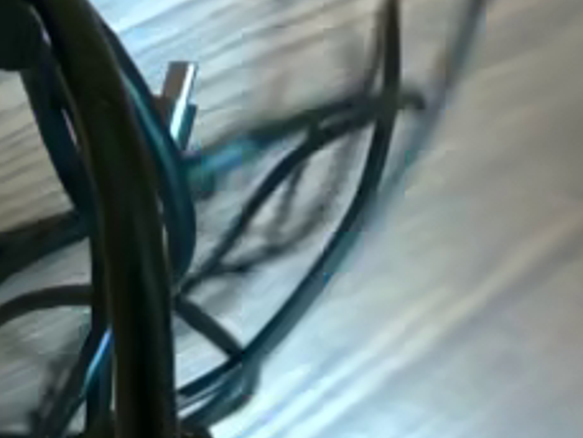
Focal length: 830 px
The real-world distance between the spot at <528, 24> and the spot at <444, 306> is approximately 12.3 cm.
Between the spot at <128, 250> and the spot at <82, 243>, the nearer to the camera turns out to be the spot at <128, 250>.
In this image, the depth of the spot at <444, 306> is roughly 36.6 cm.
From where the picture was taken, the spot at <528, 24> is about 35.7 cm away.
